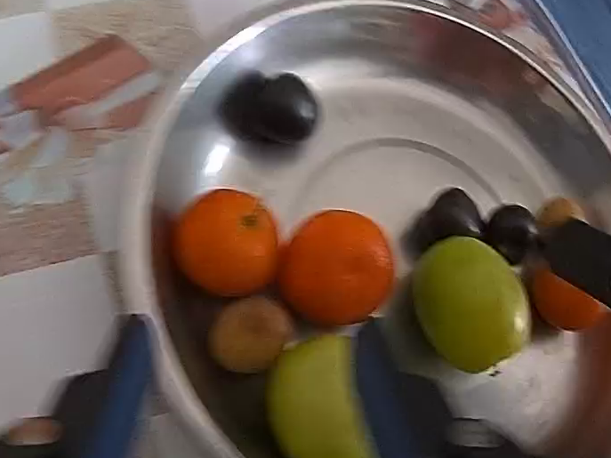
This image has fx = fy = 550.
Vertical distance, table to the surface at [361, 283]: 31 millimetres.
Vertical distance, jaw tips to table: 58 millimetres.
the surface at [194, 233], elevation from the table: 26 millimetres.
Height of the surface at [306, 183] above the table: 0 millimetres.
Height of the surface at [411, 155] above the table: 0 millimetres.
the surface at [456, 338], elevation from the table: 25 millimetres.
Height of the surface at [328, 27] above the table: 23 millimetres.
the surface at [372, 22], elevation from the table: 25 millimetres.
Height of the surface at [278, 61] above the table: 17 millimetres.
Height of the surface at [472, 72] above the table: 16 millimetres.
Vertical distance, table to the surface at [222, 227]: 29 millimetres.
